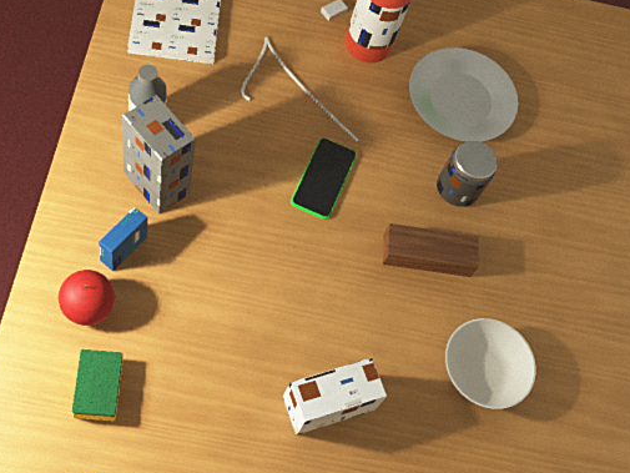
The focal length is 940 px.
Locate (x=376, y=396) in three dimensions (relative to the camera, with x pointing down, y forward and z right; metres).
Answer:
(0.232, 1.366, 0.089)

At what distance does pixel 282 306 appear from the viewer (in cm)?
148.5

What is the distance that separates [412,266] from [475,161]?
7.90 inches

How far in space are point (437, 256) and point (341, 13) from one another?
1.723 ft

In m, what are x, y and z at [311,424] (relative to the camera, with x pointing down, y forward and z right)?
(0.274, 1.368, -0.006)

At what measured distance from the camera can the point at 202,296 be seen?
1469mm

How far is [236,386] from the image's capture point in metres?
1.416

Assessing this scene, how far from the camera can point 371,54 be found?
1.696 meters

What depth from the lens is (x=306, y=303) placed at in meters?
1.494

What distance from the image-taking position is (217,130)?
1603 mm

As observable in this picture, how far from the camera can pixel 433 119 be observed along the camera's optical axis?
65.91 inches

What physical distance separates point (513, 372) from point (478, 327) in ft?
0.290

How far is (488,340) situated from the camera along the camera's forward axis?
151.1 centimetres

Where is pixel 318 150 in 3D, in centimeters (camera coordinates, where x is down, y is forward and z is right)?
(-14.8, 161.1, 0.6)

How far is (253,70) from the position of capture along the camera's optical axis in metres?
1.664
